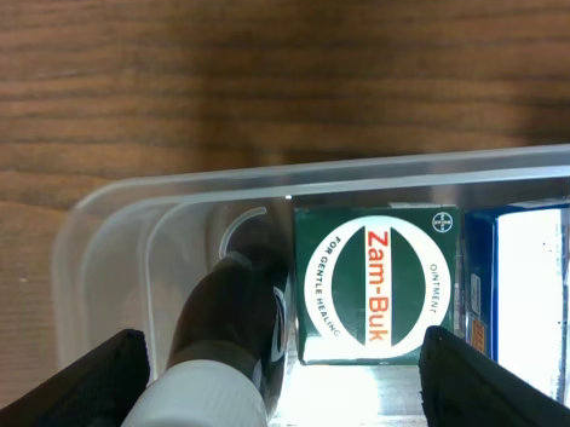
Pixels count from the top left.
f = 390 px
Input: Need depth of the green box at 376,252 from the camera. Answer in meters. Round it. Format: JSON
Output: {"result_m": 0.15}
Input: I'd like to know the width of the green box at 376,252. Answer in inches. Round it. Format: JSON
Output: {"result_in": 2}
